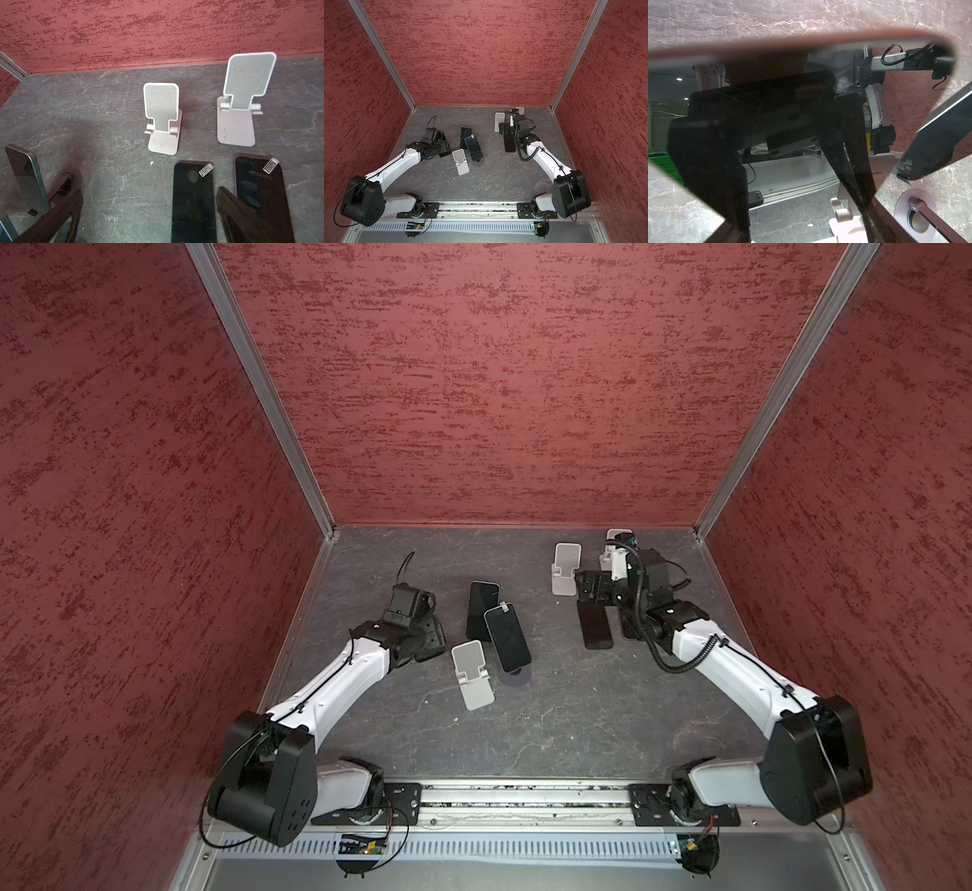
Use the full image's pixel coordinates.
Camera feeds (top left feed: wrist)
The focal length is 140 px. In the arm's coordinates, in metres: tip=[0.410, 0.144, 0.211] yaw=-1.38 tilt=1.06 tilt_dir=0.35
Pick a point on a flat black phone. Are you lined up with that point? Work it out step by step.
Flat black phone: pixel (193, 200)
Going straight down, the gripper lands at: (175, 205)
Gap right in the picture: about 0.033 m
Gap up in the picture: about 0.007 m
Picture right, in the arm's axes = (cos(yaw), sin(yaw)) = (cos(-1.38), sin(-1.38)) = (0.190, -0.982)
Picture up, in the arm's axes = (-sin(yaw), cos(yaw)) = (0.982, 0.190)
Move = gap right * picture right + gap up * picture up = 0.033 * (0.190, -0.982) + 0.007 * (0.982, 0.190) = (0.013, -0.031) m
Target = tip + move = (0.410, 0.144) + (0.013, -0.031) = (0.423, 0.113) m
Distance to move = sqrt(0.013^2 + (-0.031)^2) = 0.034 m
Lined up (within 0.02 m)? 0.034 >= 0.02, so no
